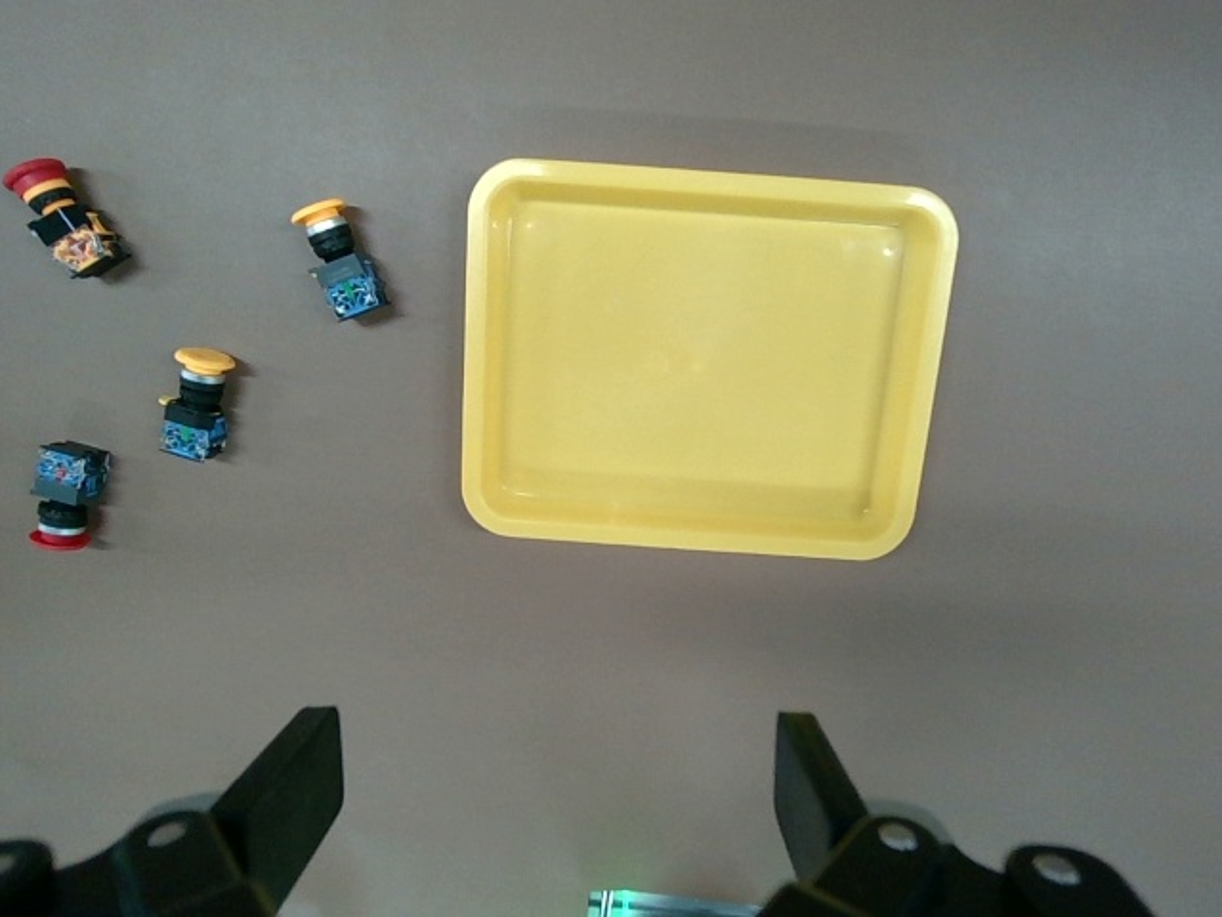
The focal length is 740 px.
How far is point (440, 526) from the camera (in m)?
0.58
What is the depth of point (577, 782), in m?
0.63
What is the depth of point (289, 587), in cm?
59.4
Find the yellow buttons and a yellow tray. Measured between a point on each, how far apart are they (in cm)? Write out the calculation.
Yellow buttons: pixel (197, 402), depth ≈ 53.3 cm
Yellow tray: pixel (707, 354), depth ≈ 54.4 cm
Offset across the image ≈ 37.3 cm
Depth offset = 54.4 - 53.3 = 1.1 cm
Total distance = √(offset across the image² + depth offset²) = √(37.3² + 1.1²) = 37.3 cm
